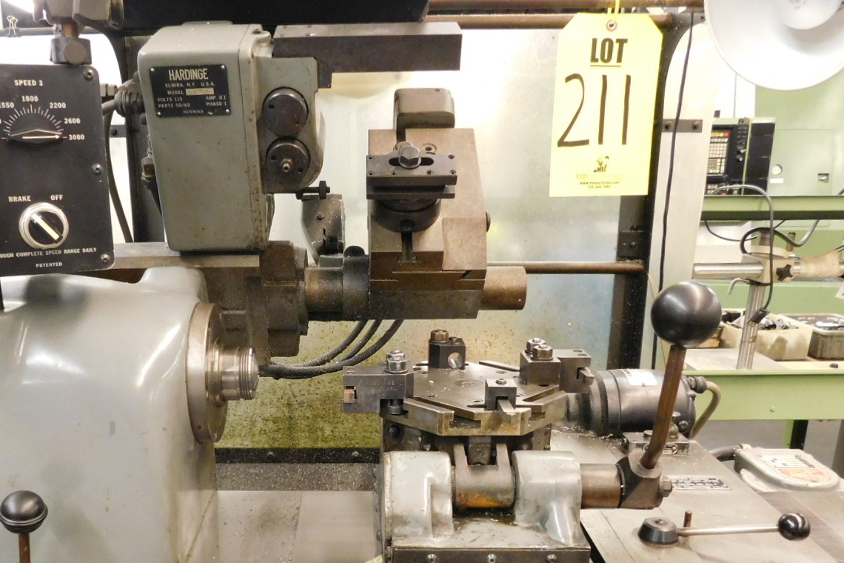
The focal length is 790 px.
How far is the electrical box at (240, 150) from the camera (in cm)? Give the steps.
Edge pixels: (229, 22), (229, 251)
True span ≈ 27.8 cm
Span in pixels = 251 - 22 = 229 px
Distance = focal length * true span / span in pixels = 790 * 27.8 / 229 = 95.9 cm
